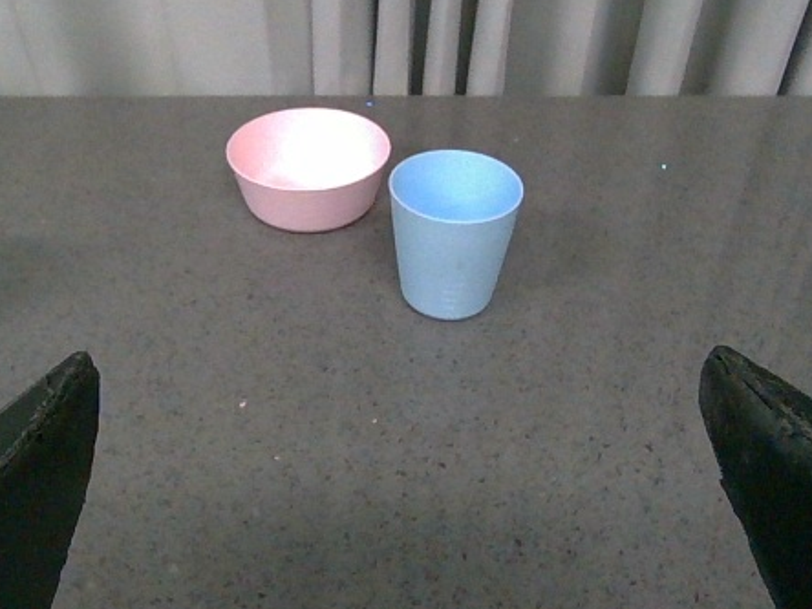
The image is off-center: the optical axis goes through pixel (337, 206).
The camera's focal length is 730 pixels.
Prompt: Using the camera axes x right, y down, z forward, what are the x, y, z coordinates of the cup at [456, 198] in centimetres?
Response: (7.5, -0.5, 46.0)

